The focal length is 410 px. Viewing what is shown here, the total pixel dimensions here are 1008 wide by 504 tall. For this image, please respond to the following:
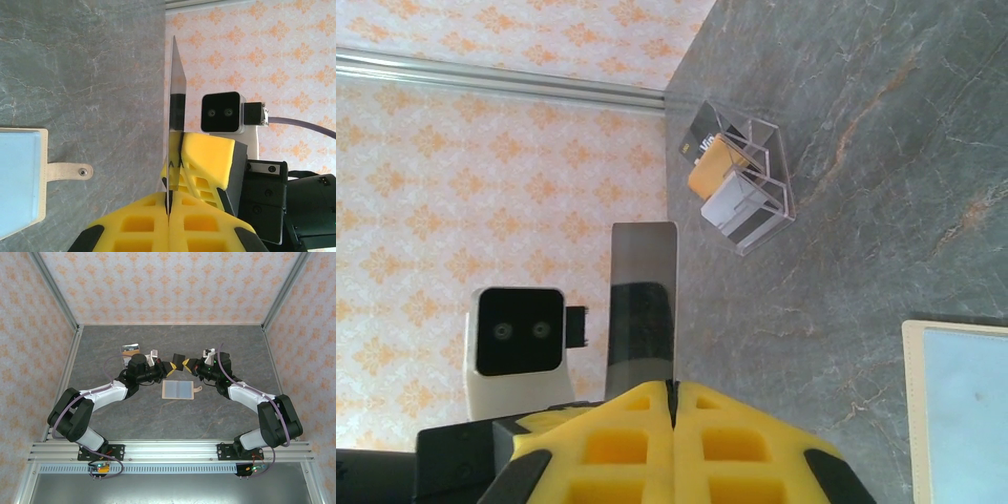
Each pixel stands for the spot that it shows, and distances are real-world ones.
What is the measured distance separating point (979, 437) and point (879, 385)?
0.070 m

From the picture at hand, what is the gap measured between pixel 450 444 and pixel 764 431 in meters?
0.149

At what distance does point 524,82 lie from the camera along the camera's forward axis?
736 millimetres

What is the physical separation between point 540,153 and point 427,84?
0.703 ft

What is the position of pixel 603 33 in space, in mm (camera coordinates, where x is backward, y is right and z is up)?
(-631, -113, 332)

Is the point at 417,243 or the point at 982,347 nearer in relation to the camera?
the point at 982,347

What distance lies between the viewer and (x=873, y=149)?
26.9 cm

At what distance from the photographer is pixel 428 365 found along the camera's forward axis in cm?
65.1

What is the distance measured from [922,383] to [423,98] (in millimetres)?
819

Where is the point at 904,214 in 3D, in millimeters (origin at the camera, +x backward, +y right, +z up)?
(-245, 137, 20)

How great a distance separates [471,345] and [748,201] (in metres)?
0.243

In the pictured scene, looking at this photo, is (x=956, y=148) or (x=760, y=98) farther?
(x=760, y=98)

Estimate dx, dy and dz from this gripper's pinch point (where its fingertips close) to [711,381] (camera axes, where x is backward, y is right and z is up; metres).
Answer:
(-0.436, 0.045, -0.135)

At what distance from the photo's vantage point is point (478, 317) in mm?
190

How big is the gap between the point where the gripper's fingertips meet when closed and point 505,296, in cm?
13.3

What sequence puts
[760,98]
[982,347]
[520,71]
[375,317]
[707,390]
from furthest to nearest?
[520,71] → [375,317] → [760,98] → [982,347] → [707,390]

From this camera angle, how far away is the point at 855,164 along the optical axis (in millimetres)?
285

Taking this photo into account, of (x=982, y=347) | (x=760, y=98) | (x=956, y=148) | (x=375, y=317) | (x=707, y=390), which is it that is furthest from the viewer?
(x=375, y=317)

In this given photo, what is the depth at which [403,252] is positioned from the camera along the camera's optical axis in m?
0.665

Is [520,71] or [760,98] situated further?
[520,71]

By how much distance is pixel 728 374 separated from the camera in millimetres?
480

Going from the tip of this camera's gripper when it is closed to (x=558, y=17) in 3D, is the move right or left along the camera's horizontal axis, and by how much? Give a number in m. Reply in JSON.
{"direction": "left", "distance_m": 0.172}

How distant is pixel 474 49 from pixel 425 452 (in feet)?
2.255

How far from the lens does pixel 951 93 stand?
0.217 meters

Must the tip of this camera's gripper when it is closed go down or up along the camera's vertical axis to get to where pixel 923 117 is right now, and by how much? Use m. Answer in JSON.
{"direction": "up", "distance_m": 0.111}

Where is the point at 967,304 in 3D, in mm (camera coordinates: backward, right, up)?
(-207, 149, -29)

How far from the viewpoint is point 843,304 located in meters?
0.296
